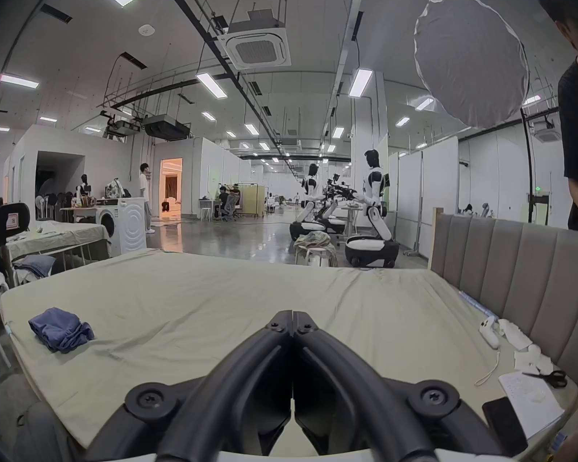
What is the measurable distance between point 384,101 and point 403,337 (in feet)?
23.189

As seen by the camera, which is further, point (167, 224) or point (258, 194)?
point (258, 194)

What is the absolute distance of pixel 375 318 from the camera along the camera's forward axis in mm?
599

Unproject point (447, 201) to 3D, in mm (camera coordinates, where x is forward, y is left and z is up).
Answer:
(2210, -2124, 391)

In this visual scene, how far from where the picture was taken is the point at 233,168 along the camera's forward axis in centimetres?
796.6

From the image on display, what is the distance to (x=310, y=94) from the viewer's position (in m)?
6.565

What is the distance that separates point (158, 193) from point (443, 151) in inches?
339.81

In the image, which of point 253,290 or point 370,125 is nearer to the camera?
point 253,290

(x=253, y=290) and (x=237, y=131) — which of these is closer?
(x=253, y=290)

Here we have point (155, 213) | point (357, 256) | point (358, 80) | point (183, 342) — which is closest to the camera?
point (183, 342)

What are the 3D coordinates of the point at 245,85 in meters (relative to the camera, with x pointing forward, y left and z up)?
(6.112, 1.564, 5.236)

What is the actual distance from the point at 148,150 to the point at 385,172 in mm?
8064

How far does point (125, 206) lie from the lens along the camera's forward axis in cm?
220.2

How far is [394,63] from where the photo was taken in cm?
424.5

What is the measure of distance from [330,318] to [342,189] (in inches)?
81.22

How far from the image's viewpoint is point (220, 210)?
283.84 inches

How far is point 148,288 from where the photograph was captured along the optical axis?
2.274 feet

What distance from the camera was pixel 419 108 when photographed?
585.2cm

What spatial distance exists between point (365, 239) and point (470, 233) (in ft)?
6.534

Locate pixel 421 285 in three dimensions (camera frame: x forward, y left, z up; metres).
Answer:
(0.828, -0.631, -0.264)

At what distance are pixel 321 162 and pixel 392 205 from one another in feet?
15.226

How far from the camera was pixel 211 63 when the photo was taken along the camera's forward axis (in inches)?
168.49

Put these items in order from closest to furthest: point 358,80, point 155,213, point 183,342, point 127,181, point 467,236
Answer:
1. point 183,342
2. point 467,236
3. point 358,80
4. point 127,181
5. point 155,213
